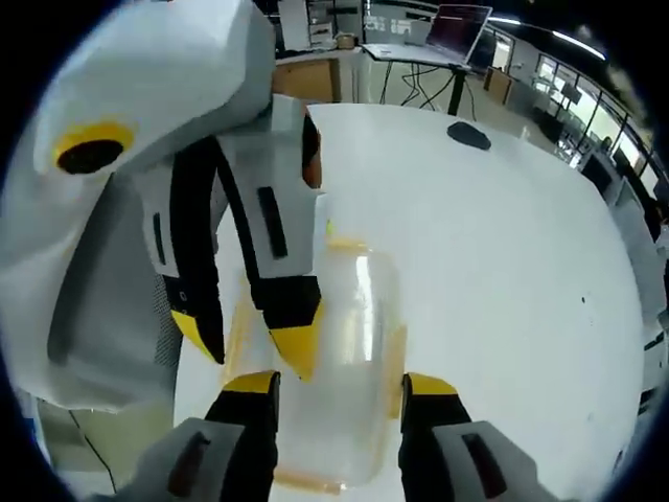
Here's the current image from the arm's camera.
depth at the spot at pixel column 174, row 397 (inches):
7.0
farther from lens, the spot at pixel column 429, row 281 or the spot at pixel column 226, row 151:
spot at pixel column 429, row 281
which nearer the spot at pixel column 411, row 199 vs the spot at pixel column 365, row 319:
spot at pixel column 365, row 319
depth to the spot at pixel column 469, row 338 (inches):
7.6
estimated depth of the spot at pixel column 379, row 329 (inches):
8.1
